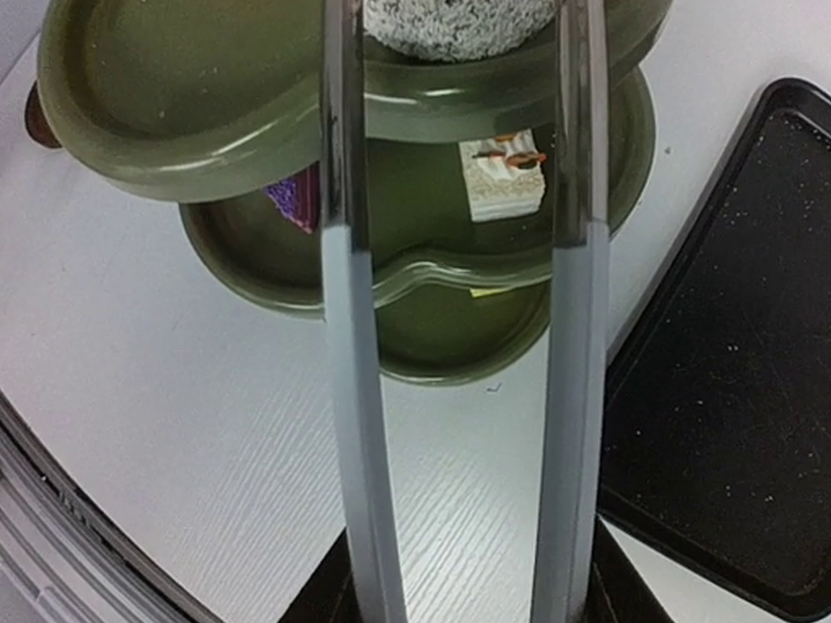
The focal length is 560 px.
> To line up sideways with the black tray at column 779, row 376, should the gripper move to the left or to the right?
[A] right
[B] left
[A]
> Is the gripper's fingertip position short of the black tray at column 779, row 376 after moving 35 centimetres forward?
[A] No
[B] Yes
[A]
